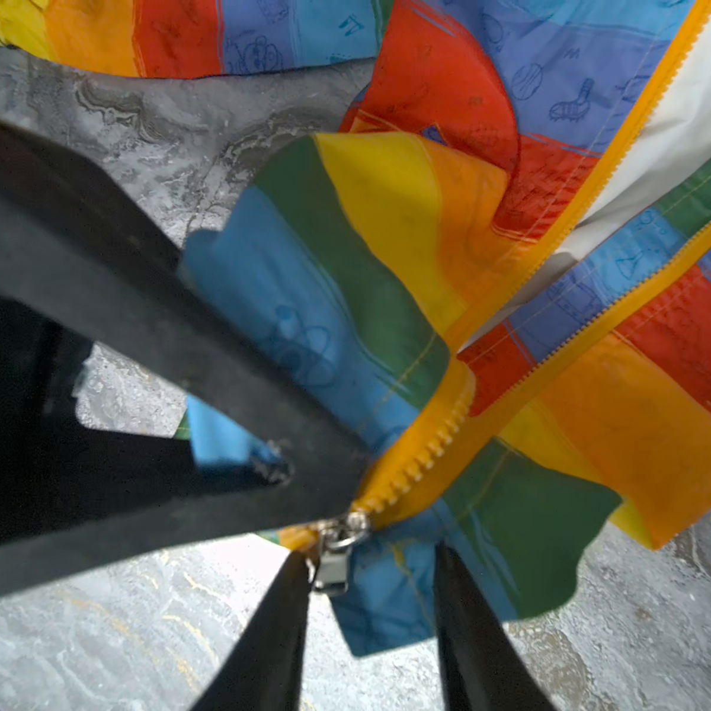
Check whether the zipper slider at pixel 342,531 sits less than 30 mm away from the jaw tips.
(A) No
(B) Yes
B
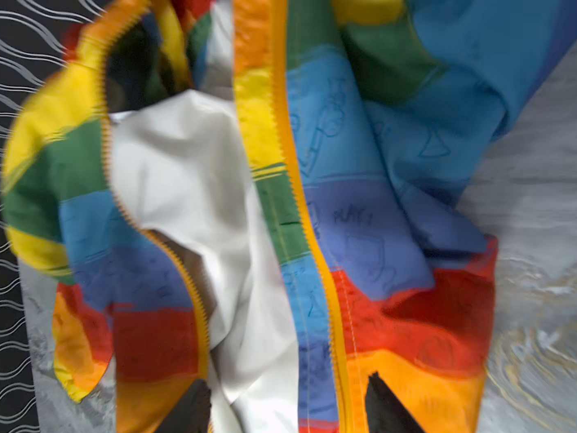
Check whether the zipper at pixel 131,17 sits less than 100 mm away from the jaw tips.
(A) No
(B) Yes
A
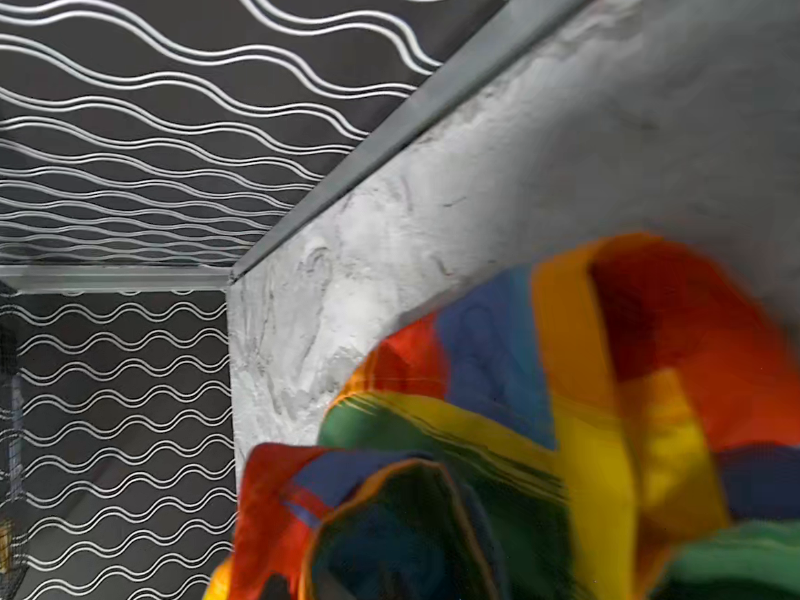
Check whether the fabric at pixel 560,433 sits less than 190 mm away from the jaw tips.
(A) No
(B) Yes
B
